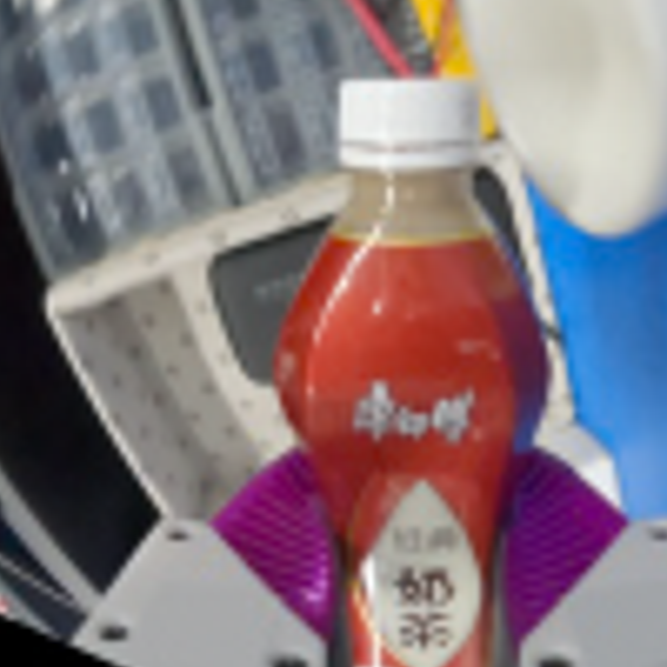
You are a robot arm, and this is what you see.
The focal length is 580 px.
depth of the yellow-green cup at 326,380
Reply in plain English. I can't see the yellow-green cup here.
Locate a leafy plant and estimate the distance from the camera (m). I can't tell, because I don't see any leafy plant.
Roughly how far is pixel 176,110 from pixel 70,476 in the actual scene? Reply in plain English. The straight-line distance between pixel 176,110 and pixel 70,476 is 0.342 m.
